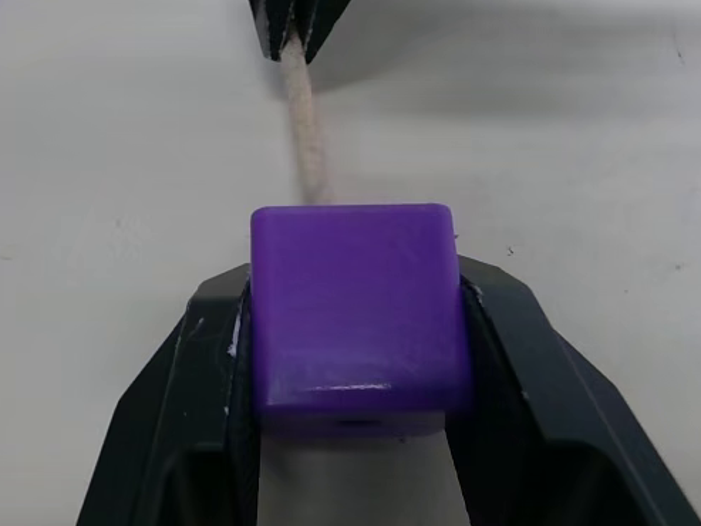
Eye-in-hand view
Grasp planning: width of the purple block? Something like 1.1 in.
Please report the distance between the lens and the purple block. Close to 2.9 in.
